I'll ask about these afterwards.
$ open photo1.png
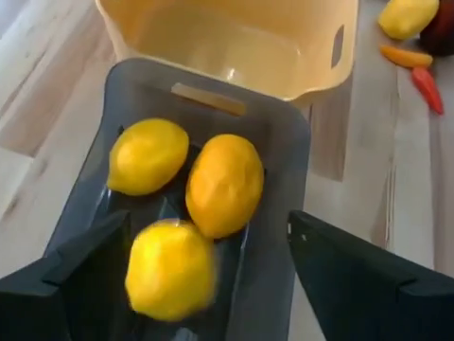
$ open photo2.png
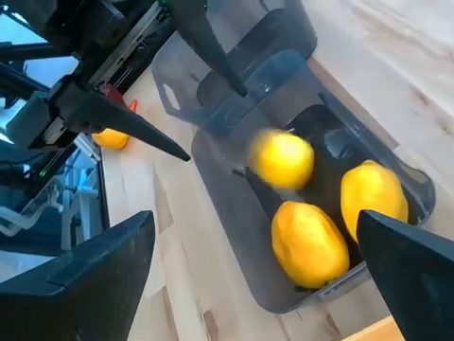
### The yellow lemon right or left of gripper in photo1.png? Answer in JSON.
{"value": "left"}

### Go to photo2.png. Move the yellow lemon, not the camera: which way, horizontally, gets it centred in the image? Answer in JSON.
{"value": "left"}

